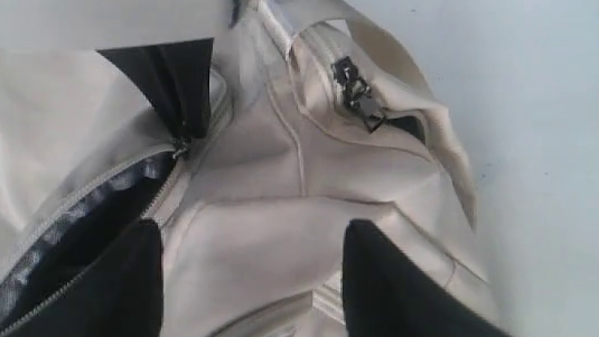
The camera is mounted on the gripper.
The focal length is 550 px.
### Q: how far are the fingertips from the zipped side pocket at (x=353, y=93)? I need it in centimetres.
Approximately 11.2 centimetres.

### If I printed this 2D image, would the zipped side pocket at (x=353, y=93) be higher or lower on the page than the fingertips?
Higher.

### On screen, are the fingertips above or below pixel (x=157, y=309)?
Above.

